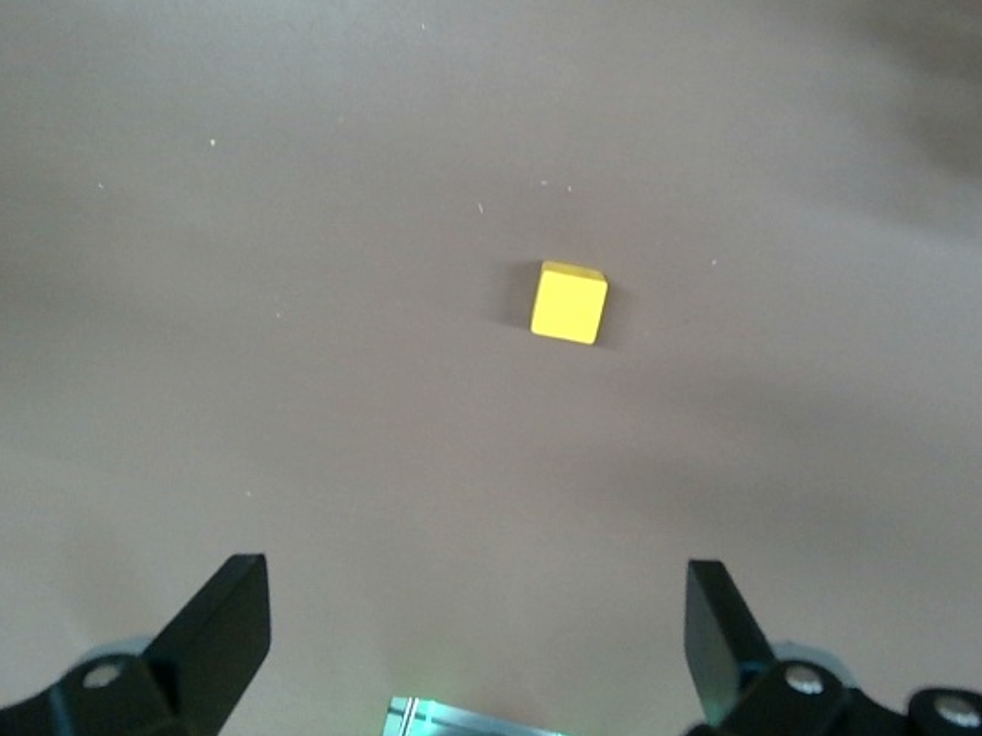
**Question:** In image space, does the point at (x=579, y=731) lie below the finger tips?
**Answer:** Yes.

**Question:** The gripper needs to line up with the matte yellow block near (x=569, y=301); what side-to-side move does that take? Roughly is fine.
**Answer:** 4 centimetres to the right or so.

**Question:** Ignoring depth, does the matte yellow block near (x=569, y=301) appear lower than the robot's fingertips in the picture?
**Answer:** No.

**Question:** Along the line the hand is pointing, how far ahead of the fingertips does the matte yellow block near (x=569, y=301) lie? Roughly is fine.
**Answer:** 39 centimetres more.

